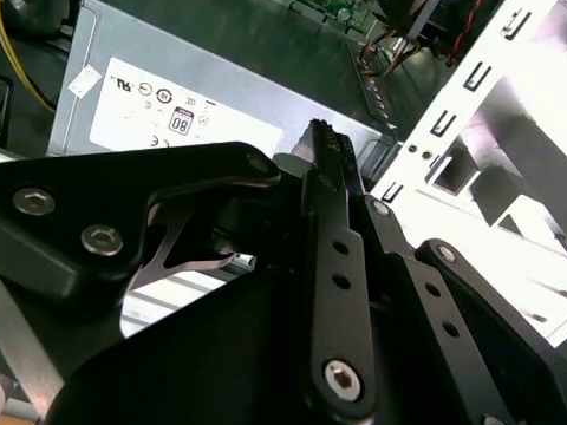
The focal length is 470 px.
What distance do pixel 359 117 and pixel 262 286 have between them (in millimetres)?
134

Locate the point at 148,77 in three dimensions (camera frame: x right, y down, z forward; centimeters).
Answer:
(-5.6, -5.6, 19.1)

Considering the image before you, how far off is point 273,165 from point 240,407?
0.066m

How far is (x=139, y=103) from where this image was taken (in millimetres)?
198

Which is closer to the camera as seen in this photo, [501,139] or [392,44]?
[392,44]

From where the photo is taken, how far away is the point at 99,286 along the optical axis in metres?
0.071

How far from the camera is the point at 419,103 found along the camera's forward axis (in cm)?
23.6

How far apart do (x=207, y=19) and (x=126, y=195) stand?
0.513ft

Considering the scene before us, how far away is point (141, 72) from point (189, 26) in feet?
0.098

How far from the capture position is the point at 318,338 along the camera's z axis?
6.9 cm

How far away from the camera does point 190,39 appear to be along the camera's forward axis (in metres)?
0.187

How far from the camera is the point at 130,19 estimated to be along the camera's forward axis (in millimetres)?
178

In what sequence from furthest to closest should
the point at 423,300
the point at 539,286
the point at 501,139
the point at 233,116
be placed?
the point at 539,286, the point at 501,139, the point at 233,116, the point at 423,300

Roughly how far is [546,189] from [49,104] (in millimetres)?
316

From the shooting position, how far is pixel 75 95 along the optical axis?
197 millimetres

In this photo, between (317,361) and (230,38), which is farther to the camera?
(230,38)

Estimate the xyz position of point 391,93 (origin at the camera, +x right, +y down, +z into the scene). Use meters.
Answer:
(0.059, -0.065, 0.253)

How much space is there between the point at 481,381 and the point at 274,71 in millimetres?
159

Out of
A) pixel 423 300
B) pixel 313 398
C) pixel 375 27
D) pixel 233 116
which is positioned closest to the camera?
pixel 313 398

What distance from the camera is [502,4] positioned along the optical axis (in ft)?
0.514

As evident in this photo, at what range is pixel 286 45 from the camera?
9.52 inches

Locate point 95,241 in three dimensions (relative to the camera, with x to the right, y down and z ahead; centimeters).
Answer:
(-3.0, 0.4, 7.4)
